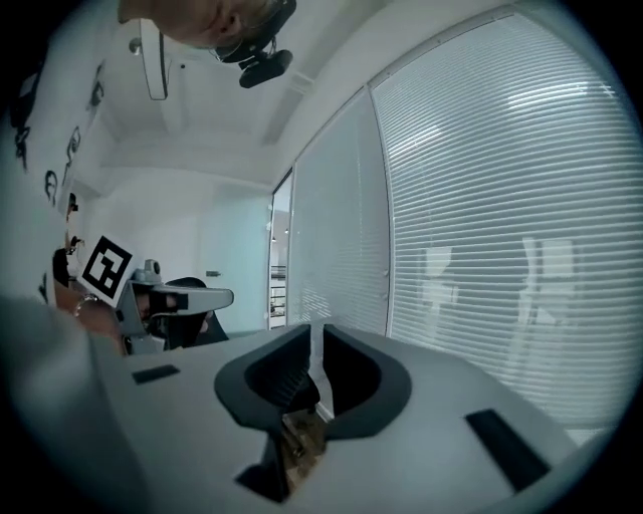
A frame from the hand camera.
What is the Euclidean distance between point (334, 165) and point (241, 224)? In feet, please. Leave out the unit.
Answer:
5.3
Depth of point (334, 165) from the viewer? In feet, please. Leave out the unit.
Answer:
3.2
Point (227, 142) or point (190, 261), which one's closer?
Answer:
point (190, 261)
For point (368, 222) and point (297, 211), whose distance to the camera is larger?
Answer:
point (297, 211)
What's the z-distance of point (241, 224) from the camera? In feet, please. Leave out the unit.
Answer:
6.6
